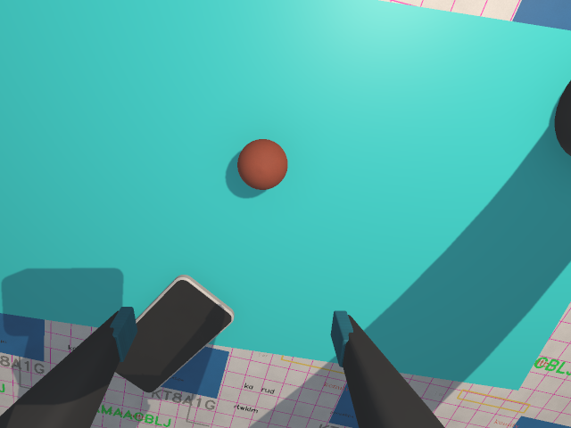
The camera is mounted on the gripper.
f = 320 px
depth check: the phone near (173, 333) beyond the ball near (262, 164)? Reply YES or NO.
YES

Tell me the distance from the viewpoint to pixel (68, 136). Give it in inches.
9.9 inches

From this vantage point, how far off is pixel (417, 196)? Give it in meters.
0.289 meters

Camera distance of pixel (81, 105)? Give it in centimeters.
24.3 centimeters

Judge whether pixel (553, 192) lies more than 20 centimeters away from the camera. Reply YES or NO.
YES

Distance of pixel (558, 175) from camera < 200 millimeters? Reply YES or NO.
NO

